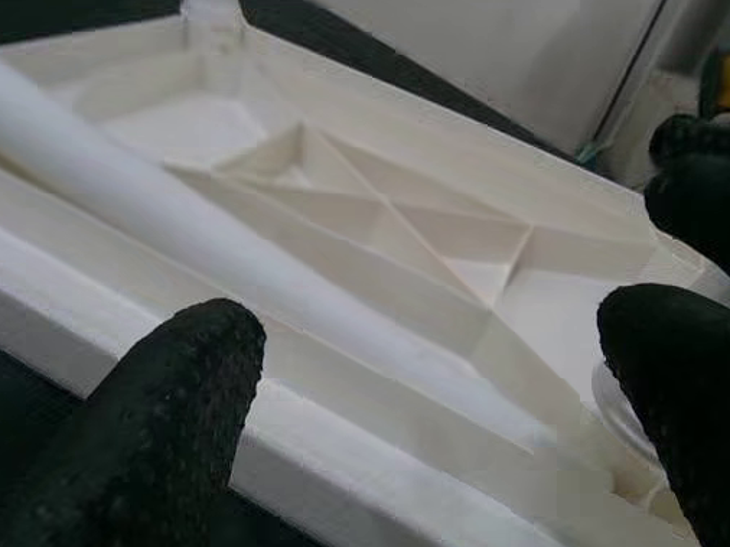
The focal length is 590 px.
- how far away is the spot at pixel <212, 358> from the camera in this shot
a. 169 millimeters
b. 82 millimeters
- b
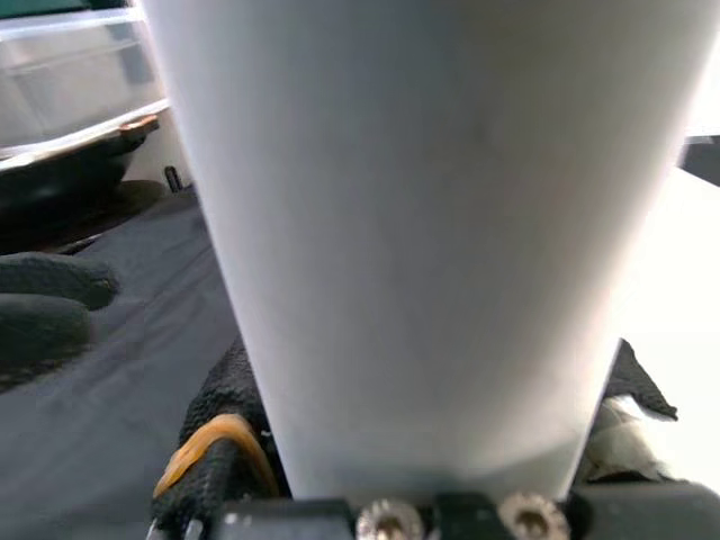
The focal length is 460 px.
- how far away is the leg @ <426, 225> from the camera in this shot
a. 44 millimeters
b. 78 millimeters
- a
